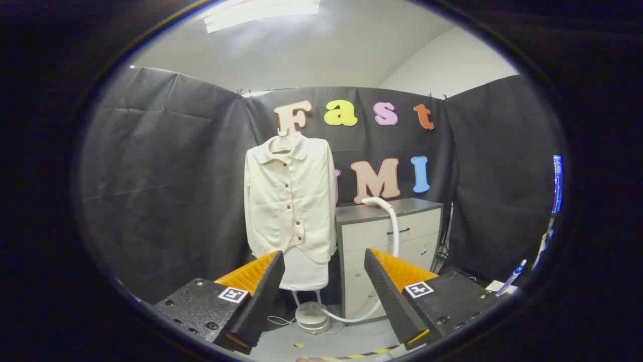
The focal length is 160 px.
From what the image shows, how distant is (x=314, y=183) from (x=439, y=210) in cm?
61.0

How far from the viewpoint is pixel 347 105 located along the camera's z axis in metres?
1.026

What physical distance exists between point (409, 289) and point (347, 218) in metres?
0.598

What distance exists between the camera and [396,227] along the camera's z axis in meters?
0.604

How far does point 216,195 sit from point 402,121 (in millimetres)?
1334

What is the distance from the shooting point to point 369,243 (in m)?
0.644

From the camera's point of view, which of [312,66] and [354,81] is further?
[354,81]

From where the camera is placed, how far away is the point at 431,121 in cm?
104.6

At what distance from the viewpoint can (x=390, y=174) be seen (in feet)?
3.518

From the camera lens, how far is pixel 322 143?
0.713m

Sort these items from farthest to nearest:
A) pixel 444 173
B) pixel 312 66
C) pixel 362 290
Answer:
pixel 312 66 → pixel 444 173 → pixel 362 290

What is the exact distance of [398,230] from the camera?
599 mm

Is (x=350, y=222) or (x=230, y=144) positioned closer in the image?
(x=350, y=222)

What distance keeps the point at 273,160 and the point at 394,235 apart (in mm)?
619

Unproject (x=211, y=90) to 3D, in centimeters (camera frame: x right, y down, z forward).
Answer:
(-67.6, -65.5, 61.0)

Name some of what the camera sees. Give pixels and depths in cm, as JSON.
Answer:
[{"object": "grey drawer cabinet", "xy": [389, 229], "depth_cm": 64.1}, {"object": "cream button-up shirt", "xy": [291, 198], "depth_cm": 67.3}, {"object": "white panel", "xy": [303, 271], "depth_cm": 64.8}]

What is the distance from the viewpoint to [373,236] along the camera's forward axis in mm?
641

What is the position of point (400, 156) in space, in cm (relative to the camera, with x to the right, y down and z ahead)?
(52.5, -25.2, 106.6)
